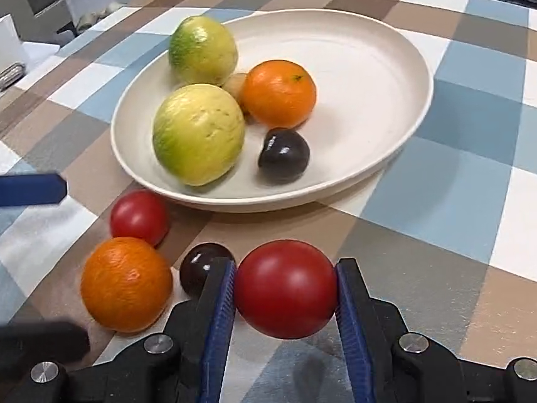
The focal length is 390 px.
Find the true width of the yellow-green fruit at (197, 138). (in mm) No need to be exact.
49 mm
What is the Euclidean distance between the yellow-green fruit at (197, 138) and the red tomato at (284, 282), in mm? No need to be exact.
95 mm
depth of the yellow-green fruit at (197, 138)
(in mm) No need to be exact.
179 mm
